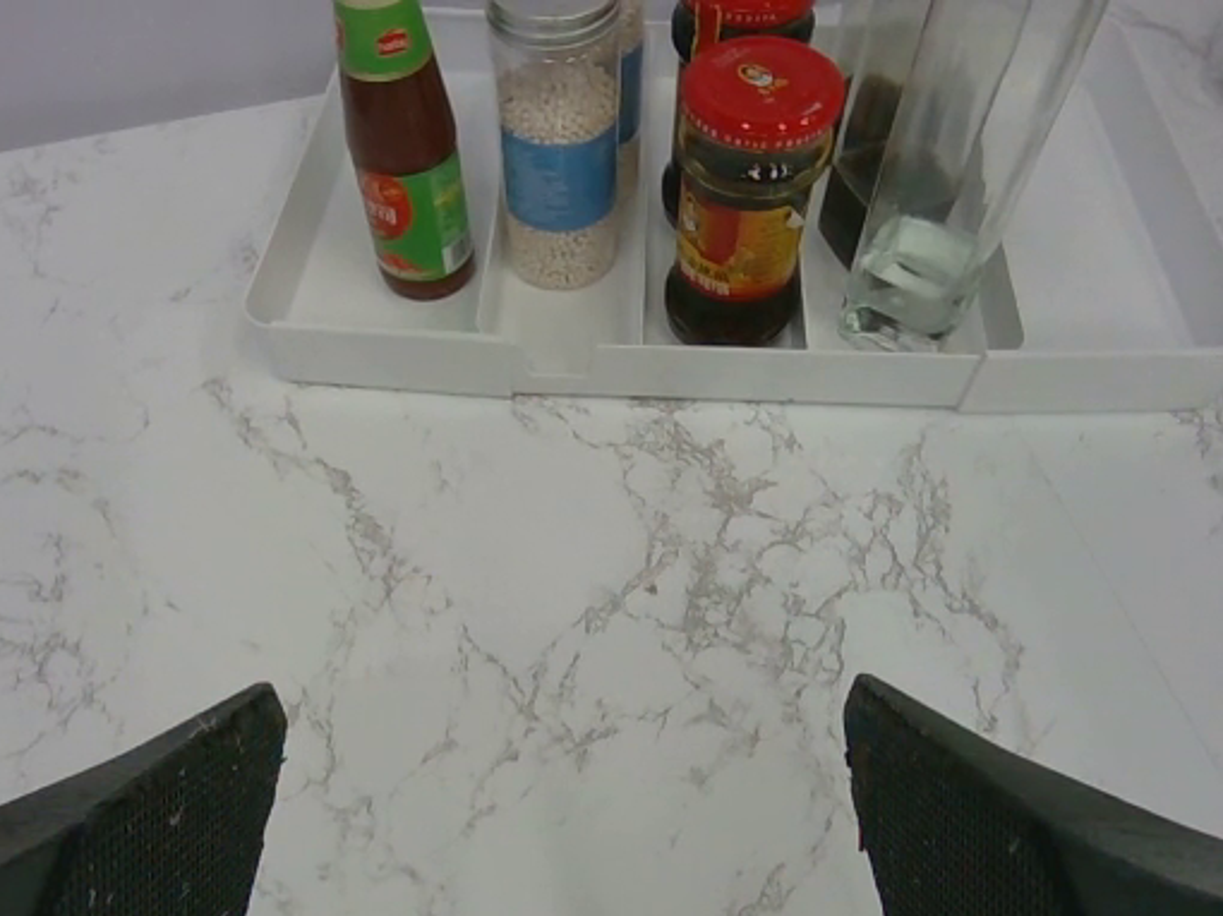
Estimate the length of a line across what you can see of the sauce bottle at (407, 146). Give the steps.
Physical span ≈ 4.9 cm
Edges: (351, 155), (453, 139)
Span in pixels = √((453 − 351)² + (155 − 139)²) = 103 px
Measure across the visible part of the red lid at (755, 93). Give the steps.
Physical span ≈ 6.3 cm
Edges: (684, 93), (842, 93)
Span in pixels = 842 − 684 = 158 px
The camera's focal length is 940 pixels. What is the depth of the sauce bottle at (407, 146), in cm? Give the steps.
Depth = focal length × physical span ÷ span in pixels = 940 × 4.9 ÷ 103 = 44.7 cm
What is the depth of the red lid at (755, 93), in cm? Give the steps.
Depth = focal length × physical span ÷ span in pixels = 940 × 6.3 ÷ 158 = 37.5 cm
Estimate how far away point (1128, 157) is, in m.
0.544
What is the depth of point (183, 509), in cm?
45.7
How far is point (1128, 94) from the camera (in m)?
0.547
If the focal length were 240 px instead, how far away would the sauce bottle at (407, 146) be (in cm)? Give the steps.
Depth = focal length × physical span ÷ span in pixels = 240 × 4.9 ÷ 103 = 11.4 cm
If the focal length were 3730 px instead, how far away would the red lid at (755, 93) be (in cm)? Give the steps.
Depth = focal length × physical span ÷ span in pixels = 3730 × 6.3 ÷ 158 = 148.7 cm
